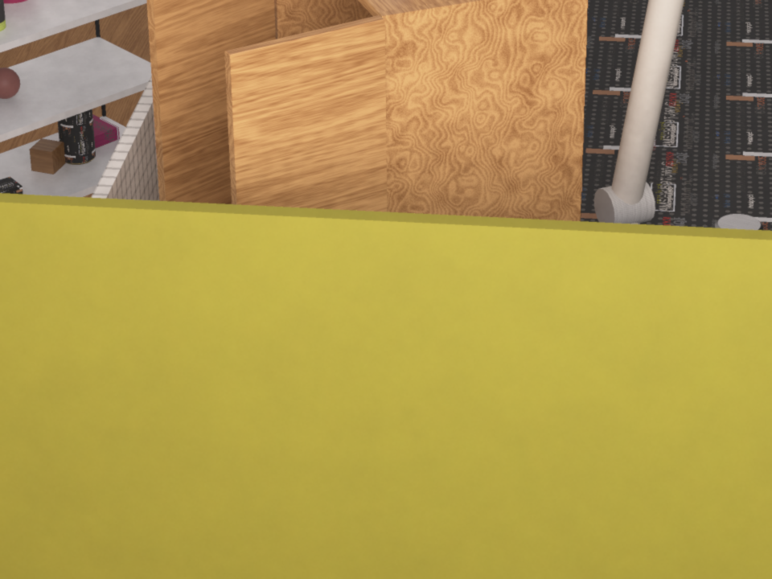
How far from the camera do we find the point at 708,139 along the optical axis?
3823 millimetres

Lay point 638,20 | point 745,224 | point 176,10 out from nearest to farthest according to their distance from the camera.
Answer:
point 176,10 < point 745,224 < point 638,20

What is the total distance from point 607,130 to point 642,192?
546 millimetres

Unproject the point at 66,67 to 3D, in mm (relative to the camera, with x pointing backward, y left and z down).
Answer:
(-4545, 597, -415)

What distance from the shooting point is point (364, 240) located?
2.490m

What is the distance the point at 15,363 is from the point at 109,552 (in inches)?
10.19

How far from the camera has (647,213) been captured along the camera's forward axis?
3.338 meters

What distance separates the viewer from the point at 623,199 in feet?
10.880

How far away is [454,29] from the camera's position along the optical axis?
9.377 ft

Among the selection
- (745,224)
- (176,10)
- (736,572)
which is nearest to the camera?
(736,572)

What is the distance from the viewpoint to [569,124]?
9.772 ft

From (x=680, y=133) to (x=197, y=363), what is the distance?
1458 mm

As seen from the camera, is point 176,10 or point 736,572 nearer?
point 736,572

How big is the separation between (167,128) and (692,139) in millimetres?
1010

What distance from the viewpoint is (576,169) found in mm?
3013

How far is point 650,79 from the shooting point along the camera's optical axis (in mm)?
3176

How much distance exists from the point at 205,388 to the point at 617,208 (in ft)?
2.950

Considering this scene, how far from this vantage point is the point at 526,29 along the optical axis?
2893 mm

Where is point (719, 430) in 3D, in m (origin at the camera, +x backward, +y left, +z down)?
(-2.550, -0.349, 0.148)

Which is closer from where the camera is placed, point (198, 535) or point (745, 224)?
point (198, 535)

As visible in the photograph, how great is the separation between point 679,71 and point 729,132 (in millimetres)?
239

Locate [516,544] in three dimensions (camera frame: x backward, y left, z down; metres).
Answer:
(-2.655, -0.143, 0.279)
